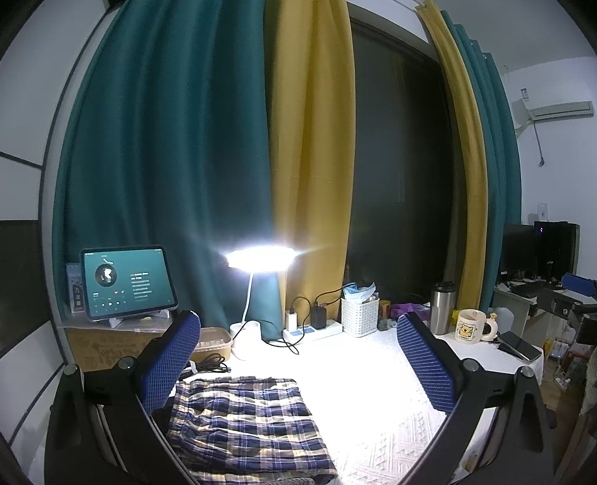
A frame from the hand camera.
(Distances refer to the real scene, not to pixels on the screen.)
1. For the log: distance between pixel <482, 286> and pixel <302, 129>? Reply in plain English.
I'd say 102.2 cm.
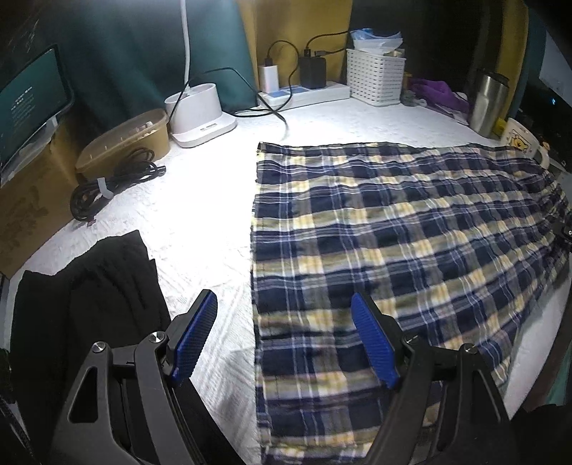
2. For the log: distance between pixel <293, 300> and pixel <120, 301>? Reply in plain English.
I'd say 13.3 cm.
